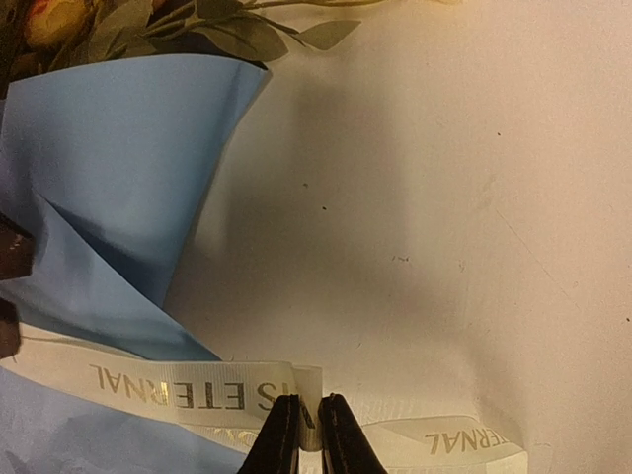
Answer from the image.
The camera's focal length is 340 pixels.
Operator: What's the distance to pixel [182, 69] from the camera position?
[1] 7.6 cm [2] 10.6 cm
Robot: 2
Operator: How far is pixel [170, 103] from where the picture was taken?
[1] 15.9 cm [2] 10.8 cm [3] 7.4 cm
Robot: 2
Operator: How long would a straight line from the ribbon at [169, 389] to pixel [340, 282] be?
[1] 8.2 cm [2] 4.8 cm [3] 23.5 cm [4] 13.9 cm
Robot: 1
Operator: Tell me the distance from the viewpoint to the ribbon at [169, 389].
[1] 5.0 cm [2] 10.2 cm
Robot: 2
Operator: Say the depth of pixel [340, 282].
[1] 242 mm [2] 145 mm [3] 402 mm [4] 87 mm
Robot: 2
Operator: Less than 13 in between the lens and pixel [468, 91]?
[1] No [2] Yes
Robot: 2
